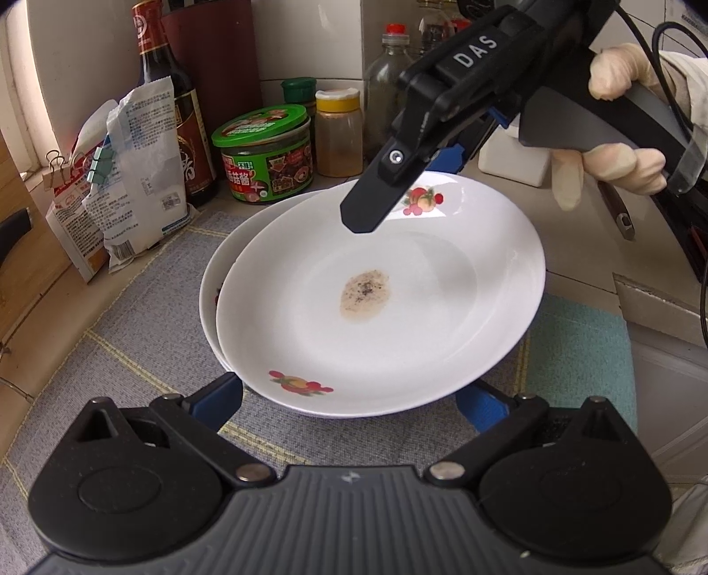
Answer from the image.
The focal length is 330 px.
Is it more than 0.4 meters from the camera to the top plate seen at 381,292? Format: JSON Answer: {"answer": false}
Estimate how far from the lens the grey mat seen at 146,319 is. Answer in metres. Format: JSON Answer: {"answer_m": 0.223}
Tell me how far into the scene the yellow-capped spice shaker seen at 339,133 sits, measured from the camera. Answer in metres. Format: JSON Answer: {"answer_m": 0.323}
